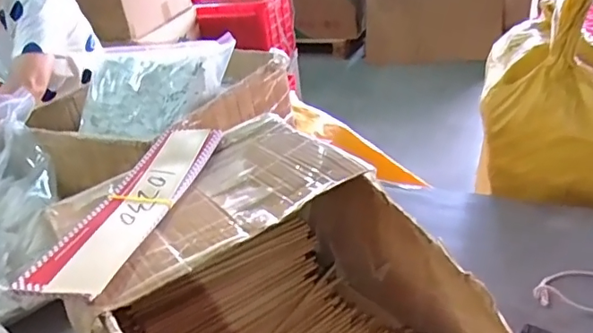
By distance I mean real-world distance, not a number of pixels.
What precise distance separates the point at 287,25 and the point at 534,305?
7.263ft

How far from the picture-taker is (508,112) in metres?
0.831

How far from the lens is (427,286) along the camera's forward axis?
52.3 centimetres

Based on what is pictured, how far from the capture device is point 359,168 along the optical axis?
1.673 feet

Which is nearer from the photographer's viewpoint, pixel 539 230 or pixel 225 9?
pixel 539 230

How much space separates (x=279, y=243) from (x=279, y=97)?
370 millimetres

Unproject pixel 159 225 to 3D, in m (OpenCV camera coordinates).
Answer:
(-0.129, 0.055, 0.484)

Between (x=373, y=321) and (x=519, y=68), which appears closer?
(x=373, y=321)

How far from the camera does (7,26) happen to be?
1238 mm

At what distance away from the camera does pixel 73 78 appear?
4.348ft

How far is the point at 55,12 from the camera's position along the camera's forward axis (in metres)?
1.239

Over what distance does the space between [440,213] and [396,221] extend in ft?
0.901

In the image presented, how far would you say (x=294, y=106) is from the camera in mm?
1307

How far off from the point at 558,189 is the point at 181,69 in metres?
0.673

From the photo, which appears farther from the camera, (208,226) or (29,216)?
(29,216)

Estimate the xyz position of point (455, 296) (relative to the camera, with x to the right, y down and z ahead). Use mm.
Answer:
(154, 126, 497)

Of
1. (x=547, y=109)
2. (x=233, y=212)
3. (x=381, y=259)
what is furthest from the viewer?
(x=547, y=109)

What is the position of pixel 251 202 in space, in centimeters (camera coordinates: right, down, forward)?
(-4.3, 3.5, 49.1)

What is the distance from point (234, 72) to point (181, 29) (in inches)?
55.41

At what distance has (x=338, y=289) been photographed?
25.25 inches

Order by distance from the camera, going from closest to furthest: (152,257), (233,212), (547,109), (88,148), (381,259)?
(152,257) → (233,212) → (381,259) → (88,148) → (547,109)

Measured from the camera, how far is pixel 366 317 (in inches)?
23.67

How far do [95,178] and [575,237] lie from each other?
66.9 cm
